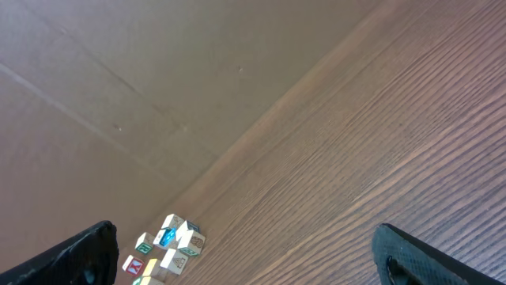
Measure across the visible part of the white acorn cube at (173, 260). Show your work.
Physical size ≈ 3.8 cm
Endpoints: (164, 256), (184, 266)
Apparent size = sqrt((184 - 164)^2 + (266 - 256)^2) = 22 px
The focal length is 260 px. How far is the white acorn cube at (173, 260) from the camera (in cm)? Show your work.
Depth = focal length * physical size / apparent size = 260 * 3.8 / 22 = 44.9 cm
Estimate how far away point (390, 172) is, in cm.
26.4
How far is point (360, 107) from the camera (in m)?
0.366
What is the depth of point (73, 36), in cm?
50.2
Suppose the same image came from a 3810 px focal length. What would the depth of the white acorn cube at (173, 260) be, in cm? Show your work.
Depth = focal length * physical size / apparent size = 3810 * 3.8 / 22 = 658.1 cm
